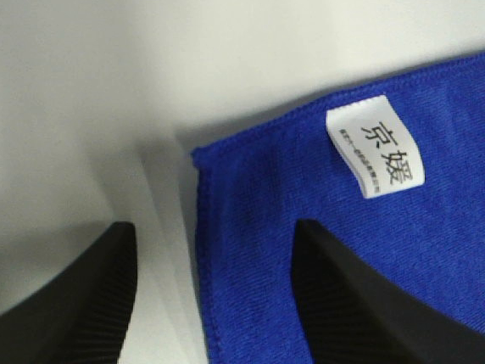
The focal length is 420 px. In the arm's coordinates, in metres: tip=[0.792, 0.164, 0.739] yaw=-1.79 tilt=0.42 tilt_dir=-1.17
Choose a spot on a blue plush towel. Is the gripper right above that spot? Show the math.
Blue plush towel: pixel (276, 173)
Spot straight below the gripper: (198, 238)
Error right in the image ~ 0.029 m
Error up in the image ~ 0.019 m
Image right, in the arm's axes = (cos(yaw), sin(yaw)) = (cos(-1.79), sin(-1.79)) = (-0.217, -0.976)
Image up, in the arm's axes = (-sin(yaw), cos(yaw)) = (0.976, -0.217)
Move = error right * image right + error up * image up = 0.029 * (-0.217, -0.976) + 0.019 * (0.976, -0.217) = (0.012, -0.032) m
New position = tip + move = (0.792, 0.164) + (0.012, -0.032) = (0.804, 0.132) m
Length of the move = sqrt(0.012**2 + (-0.032)**2) = 0.034 m
Lined up (within 0.02 m)? 0.034 >= 0.02, so no
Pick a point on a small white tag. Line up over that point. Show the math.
Small white tag: pixel (367, 131)
Spot straight below the gripper: (198, 238)
Error right in the image ~ 0.060 m
Error up in the image ~ 0.033 m
Image right, in the arm's axes = (cos(yaw), sin(yaw)) = (cos(-1.79), sin(-1.79)) = (-0.217, -0.976)
Image up, in the arm's axes = (-sin(yaw), cos(yaw)) = (0.976, -0.217)
Move = error right * image right + error up * image up = 0.060 * (-0.217, -0.976) + 0.033 * (0.976, -0.217) = (0.019, -0.066) m
New position = tip + move = (0.792, 0.164) + (0.019, -0.066) = (0.811, 0.098) m
Length of the move = sqrt(0.019**2 + (-0.066)**2) = 0.069 m
Lined up to begin with (within 0.02 m)? 0.069 >= 0.02, so no
